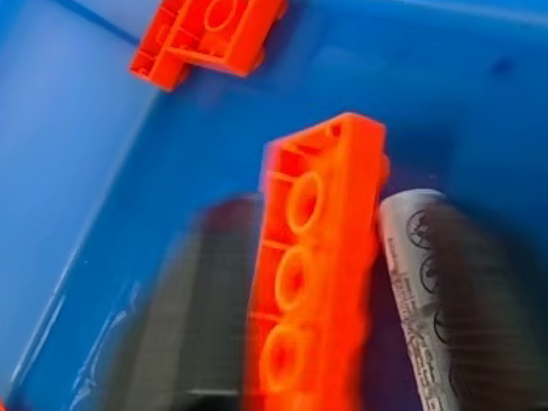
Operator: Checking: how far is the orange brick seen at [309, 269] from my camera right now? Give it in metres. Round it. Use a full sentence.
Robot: The camera sees the orange brick seen at [309, 269] at a depth of 0.12 metres.
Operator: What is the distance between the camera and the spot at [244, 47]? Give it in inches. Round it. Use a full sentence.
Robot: Measured from the camera, the spot at [244, 47] is 7 inches away.
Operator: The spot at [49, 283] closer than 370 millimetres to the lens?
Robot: yes
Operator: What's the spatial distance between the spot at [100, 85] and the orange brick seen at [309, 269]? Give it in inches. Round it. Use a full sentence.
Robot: The 3D distance between the spot at [100, 85] and the orange brick seen at [309, 269] comes to 5 inches.
